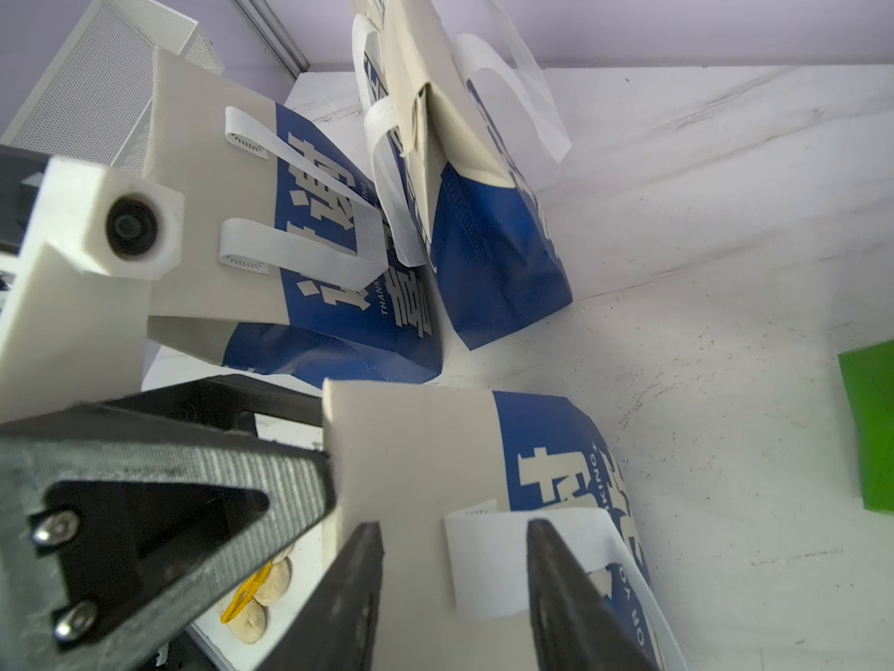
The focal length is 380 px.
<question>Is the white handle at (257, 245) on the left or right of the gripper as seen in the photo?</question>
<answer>Left</answer>
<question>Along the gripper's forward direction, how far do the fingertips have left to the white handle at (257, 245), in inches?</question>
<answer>Roughly 6.5 in</answer>
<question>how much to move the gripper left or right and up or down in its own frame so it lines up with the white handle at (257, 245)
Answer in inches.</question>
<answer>Left 4.8 in / up 1.0 in</answer>
